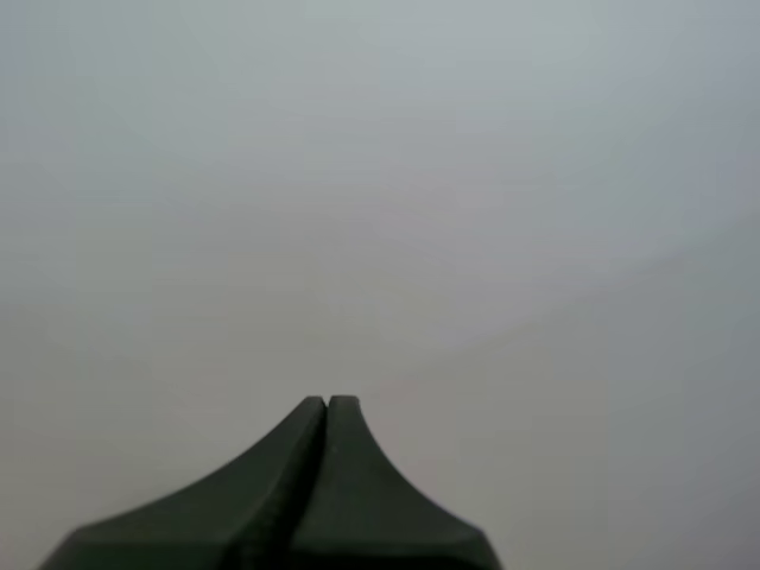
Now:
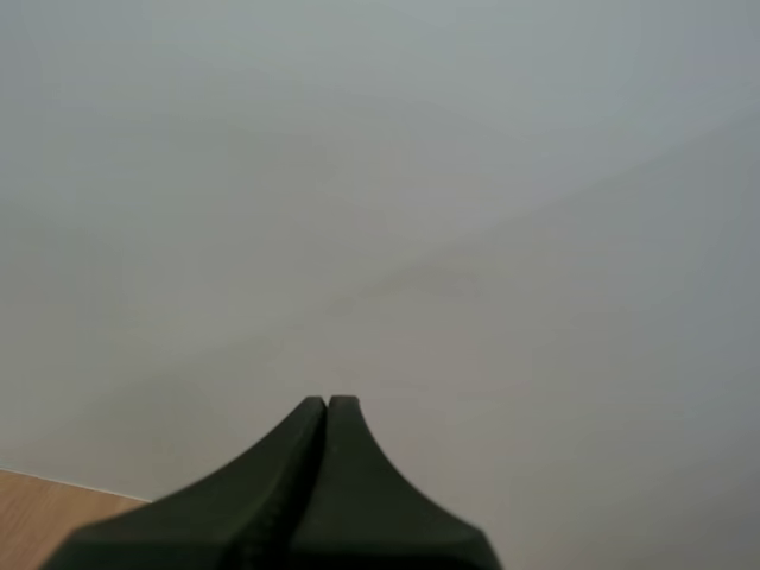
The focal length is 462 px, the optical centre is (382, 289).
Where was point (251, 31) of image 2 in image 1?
[235, 217]
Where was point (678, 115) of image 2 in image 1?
[570, 275]
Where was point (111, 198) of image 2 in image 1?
[101, 346]
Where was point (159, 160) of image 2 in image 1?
[150, 314]
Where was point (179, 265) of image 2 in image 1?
[159, 404]
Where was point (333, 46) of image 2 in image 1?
[300, 228]
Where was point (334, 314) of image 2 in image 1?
hidden
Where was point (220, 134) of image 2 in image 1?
[205, 293]
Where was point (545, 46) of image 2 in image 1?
[464, 228]
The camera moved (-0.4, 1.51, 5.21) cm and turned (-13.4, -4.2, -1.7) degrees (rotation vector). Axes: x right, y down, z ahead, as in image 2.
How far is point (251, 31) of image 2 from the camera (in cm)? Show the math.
In image 1: (235, 217)
Lens distortion: small
Corrected for the turn = (235, 217) rotated by (13.4, 4.2, 1.7) degrees = (267, 99)
Parallax in y = 99 − 31 = 68 px
Pixels from centre = 99 − 289 = -190 px
Depth = (focal length × move down − pixels from centre × move ahead) ÷ parallax = (462 × 1.51 − (-190) × 5.21) ÷ 68 = (697.62 − (-989.9)) ÷ 68 = 1687.52 ÷ 68 = 24.8 cm
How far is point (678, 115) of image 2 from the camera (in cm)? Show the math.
In image 1: (570, 275)
Lens distortion: small
Corrected for the turn = (570, 275) rotated by (13.4, 4.2, 1.7) degrees = (620, 168)
Parallax in x = 620 − 678 = -58 px
Pixels from centre = 620 − 382 = 238 px
Depth = (focal length × move right − pixels from centre × move ahead) ÷ parallax = (462 × (-0.4) − 238 × 5.21) ÷ (-58) = (-184.8 − 1239.98) ÷ (-58) = -1424.78 ÷ (-58) = 24.6 cm
